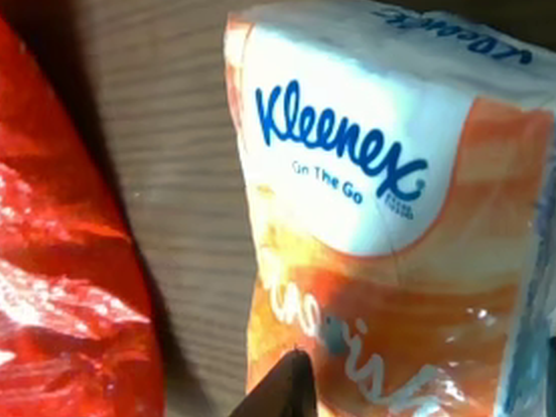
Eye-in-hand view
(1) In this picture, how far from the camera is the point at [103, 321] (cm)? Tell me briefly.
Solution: In camera coordinates, the point at [103, 321] has a depth of 18.4 centimeters.
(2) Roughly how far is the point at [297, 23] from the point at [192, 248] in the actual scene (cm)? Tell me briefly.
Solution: Straight-line distance, the point at [297, 23] to the point at [192, 248]: 9.0 centimeters.
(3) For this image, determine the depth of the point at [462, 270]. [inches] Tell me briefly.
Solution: The camera is separated from the point at [462, 270] by 3.0 inches.
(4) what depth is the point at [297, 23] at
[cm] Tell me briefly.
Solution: The range from the camera to the point at [297, 23] is 8.8 centimeters.
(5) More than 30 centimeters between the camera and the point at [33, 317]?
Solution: No.
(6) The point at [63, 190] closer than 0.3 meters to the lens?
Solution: Yes.
